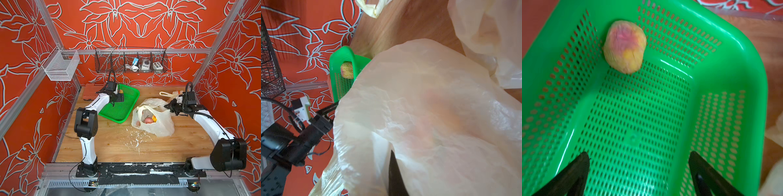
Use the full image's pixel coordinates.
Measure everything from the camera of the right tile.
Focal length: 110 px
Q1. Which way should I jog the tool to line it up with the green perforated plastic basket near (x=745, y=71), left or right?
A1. right

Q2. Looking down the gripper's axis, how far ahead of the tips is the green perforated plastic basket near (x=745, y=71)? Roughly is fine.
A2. around 9 cm

